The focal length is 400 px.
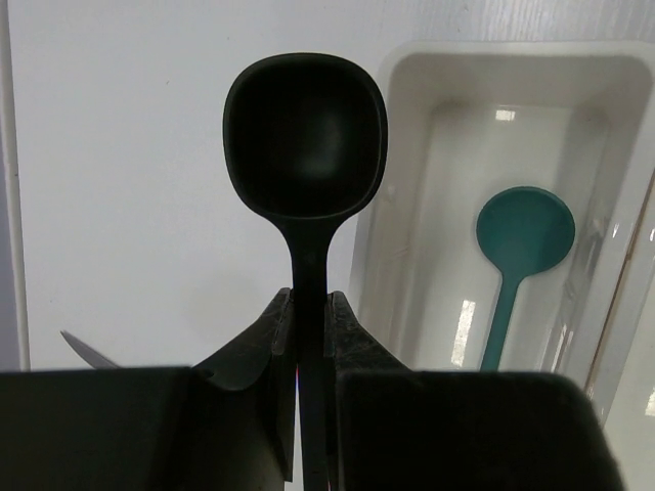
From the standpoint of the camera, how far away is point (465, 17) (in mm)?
194

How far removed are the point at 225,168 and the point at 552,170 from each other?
0.201 meters

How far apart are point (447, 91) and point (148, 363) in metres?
0.326

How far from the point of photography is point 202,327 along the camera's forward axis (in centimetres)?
31.5

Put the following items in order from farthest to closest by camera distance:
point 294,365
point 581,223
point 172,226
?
1. point 172,226
2. point 581,223
3. point 294,365

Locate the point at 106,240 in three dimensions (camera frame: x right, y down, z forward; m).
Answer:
(-0.200, -0.009, 0.356)

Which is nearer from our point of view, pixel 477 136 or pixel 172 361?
pixel 477 136

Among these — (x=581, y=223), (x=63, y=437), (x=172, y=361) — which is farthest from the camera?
(x=172, y=361)

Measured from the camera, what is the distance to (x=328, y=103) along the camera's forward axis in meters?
0.113

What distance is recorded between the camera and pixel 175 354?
336 millimetres

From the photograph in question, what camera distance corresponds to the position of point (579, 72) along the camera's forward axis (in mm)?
143

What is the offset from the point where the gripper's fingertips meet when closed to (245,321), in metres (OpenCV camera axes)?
(-0.057, 0.035, 0.144)

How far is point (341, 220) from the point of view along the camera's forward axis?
0.121 metres

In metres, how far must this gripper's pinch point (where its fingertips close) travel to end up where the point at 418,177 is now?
0.095

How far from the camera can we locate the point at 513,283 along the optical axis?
195 millimetres

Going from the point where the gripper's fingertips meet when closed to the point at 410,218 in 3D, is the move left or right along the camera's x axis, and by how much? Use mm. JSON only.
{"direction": "right", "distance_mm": 48}

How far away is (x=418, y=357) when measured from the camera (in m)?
0.229

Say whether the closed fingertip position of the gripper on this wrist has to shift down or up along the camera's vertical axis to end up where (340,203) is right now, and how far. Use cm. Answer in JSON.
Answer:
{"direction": "up", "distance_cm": 3.1}

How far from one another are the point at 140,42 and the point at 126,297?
21.0cm

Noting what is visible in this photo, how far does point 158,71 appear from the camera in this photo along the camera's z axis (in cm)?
29.5

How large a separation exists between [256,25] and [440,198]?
0.160m

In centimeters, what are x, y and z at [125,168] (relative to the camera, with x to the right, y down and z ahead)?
(-17.0, -6.9, 33.0)

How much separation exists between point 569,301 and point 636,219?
0.219ft

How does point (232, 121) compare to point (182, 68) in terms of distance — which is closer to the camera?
point (232, 121)

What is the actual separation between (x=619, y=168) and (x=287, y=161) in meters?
0.118

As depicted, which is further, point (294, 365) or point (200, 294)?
point (200, 294)

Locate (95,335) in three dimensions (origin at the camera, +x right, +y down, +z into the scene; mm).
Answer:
(-230, 82, 388)
